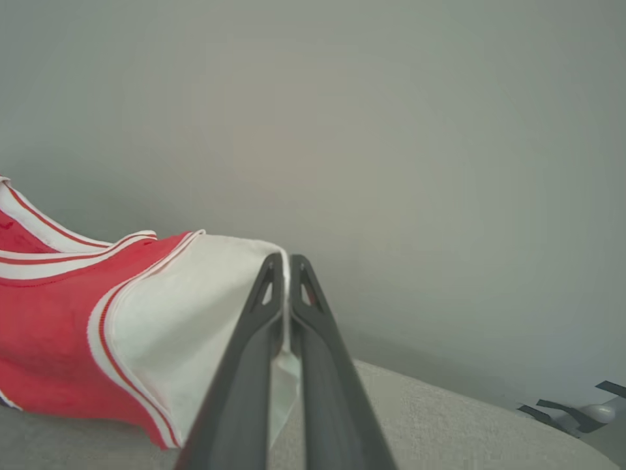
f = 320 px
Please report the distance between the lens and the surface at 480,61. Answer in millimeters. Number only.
274

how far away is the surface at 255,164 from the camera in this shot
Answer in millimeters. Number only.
377

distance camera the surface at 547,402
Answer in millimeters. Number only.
518

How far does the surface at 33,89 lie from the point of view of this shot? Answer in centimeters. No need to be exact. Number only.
38

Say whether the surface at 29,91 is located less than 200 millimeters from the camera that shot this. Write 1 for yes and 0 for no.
0

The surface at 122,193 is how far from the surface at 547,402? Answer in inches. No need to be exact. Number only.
29

